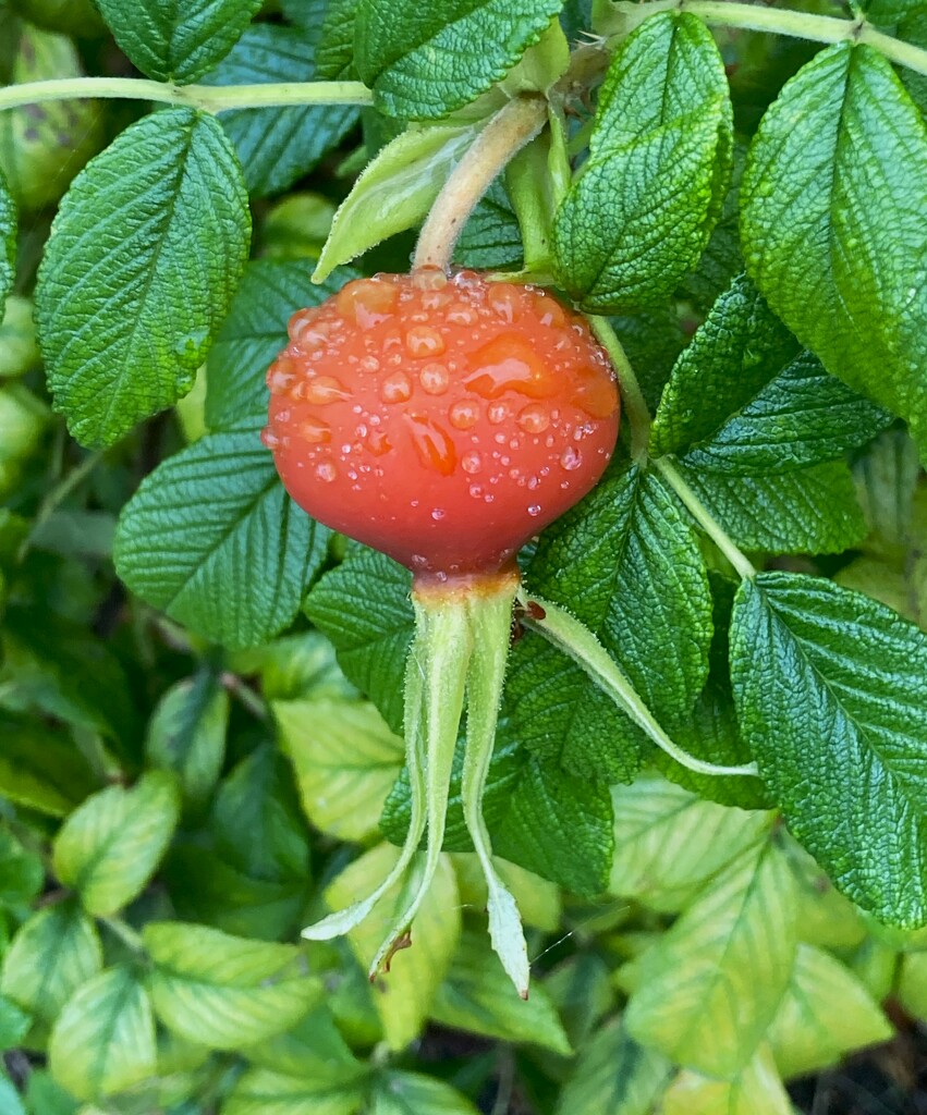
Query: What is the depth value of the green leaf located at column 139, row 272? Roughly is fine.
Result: Looks like 12 centimetres.
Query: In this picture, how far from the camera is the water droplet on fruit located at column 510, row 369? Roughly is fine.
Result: About 10 centimetres.
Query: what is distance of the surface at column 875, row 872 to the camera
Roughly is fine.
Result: It's roughly 12 centimetres from the lens.
